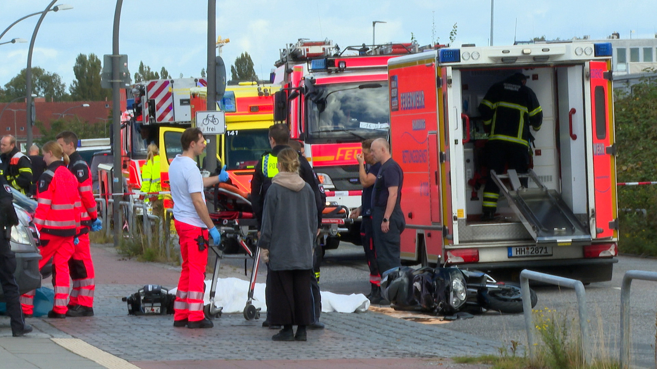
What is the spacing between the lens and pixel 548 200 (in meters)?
23.0

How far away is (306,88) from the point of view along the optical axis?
96.5 ft

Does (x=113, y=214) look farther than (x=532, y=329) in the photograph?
Yes

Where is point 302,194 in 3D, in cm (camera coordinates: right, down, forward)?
(-22, 9, 1577)

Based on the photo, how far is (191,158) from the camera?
17.6 m

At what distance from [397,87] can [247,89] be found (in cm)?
1454

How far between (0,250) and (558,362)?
5.61 meters

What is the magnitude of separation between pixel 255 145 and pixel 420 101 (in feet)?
48.0

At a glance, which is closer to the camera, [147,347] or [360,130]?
[147,347]

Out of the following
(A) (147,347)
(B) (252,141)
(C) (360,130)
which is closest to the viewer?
(A) (147,347)

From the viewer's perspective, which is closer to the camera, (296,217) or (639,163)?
(296,217)

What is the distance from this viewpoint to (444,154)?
20.9 meters

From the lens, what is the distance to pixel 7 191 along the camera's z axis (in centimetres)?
1589

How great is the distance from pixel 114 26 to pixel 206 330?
2034 cm

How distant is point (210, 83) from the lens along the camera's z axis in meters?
28.4

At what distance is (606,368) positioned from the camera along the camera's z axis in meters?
11.2

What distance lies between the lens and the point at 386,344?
15414 mm

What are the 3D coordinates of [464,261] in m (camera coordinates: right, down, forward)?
(1.57, 0.89, 21.17)

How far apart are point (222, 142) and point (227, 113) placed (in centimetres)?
96

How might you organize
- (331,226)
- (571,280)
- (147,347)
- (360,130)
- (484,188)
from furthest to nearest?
(360,130) → (484,188) → (331,226) → (147,347) → (571,280)

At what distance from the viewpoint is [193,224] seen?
56.3 ft

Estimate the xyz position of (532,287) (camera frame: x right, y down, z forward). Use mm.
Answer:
(2471, 1253, 22219)

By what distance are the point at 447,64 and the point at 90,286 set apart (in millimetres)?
4838
